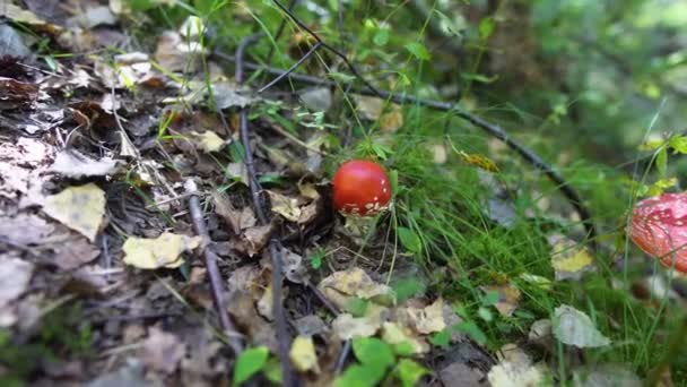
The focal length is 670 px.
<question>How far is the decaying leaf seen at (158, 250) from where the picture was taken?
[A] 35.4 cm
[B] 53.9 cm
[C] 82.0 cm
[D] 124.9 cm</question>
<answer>B</answer>
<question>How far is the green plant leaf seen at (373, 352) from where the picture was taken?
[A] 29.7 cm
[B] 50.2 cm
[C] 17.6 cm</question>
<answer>B</answer>
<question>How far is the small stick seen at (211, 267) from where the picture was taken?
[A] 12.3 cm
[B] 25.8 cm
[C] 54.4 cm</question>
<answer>C</answer>
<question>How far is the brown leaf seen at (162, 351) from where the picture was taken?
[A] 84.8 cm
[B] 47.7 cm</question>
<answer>B</answer>
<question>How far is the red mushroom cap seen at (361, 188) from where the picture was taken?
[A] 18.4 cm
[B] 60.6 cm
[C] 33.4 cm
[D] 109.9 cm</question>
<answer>B</answer>
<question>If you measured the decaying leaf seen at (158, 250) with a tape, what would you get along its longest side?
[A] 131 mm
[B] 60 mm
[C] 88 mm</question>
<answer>B</answer>
